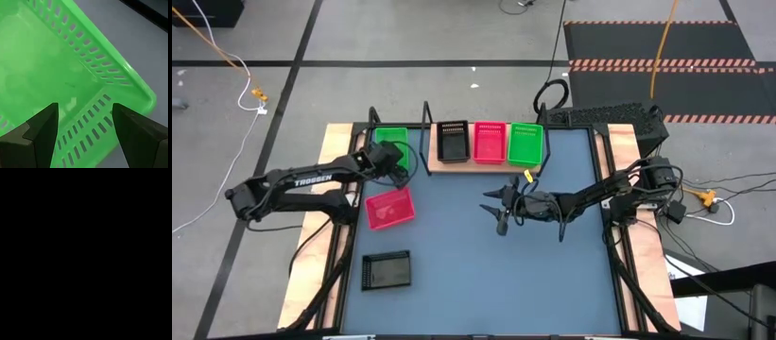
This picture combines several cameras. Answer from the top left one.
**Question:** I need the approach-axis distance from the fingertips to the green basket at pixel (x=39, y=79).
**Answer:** ~0.065 metres

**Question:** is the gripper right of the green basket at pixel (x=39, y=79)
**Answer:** yes

